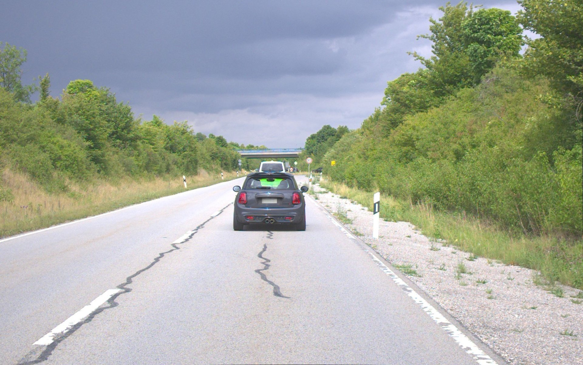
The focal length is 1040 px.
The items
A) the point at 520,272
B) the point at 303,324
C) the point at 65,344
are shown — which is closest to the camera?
the point at 65,344

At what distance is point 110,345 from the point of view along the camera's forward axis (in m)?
8.89

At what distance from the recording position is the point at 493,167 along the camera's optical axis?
29.3 m

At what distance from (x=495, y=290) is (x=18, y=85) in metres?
42.7

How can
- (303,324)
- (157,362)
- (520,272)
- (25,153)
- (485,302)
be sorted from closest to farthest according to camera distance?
(157,362)
(303,324)
(485,302)
(520,272)
(25,153)

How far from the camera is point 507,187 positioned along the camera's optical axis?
79.8 feet

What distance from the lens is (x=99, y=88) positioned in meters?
73.6

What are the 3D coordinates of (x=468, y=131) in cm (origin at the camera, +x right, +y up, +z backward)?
(741, 194, -4317)

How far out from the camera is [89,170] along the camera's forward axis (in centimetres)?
5451

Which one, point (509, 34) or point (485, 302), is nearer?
point (485, 302)

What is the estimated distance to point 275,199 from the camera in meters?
23.9

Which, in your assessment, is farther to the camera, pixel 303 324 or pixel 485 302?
pixel 485 302

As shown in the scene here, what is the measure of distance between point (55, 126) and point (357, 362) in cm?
5246

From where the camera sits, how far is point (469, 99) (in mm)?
49062

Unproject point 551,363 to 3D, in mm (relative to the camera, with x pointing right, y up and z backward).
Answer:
(2138, -1494, -8481)

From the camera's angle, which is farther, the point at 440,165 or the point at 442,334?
the point at 440,165

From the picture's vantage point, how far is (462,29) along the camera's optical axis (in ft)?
192

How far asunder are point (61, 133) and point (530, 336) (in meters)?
47.1

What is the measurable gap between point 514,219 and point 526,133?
307 inches

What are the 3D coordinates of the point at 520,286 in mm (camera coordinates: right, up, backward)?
(3356, -1549, -15133)

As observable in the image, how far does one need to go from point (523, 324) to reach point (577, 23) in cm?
1454

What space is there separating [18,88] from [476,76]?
975 inches

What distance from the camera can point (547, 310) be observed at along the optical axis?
1191 cm
